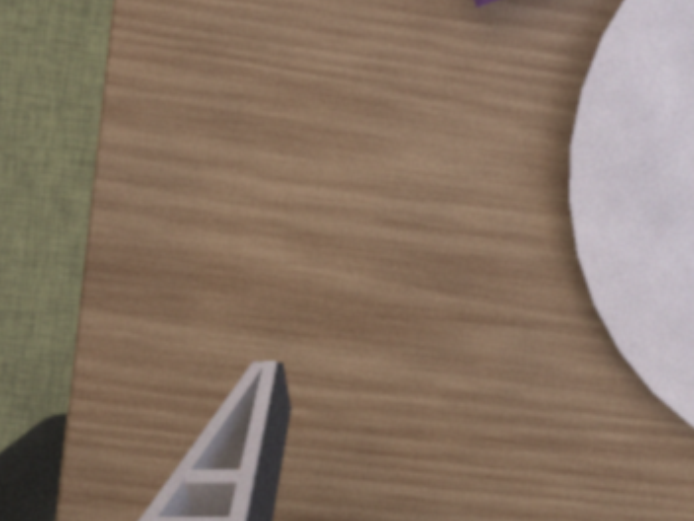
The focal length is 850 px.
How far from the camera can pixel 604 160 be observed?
334 millimetres

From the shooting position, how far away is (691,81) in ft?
1.092

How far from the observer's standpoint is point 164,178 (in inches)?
14.15

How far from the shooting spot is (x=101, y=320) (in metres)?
0.369

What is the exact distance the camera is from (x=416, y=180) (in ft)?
1.158

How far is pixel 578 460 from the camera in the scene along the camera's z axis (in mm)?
365

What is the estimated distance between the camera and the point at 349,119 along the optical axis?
0.351 m

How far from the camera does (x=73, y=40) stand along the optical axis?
0.954m
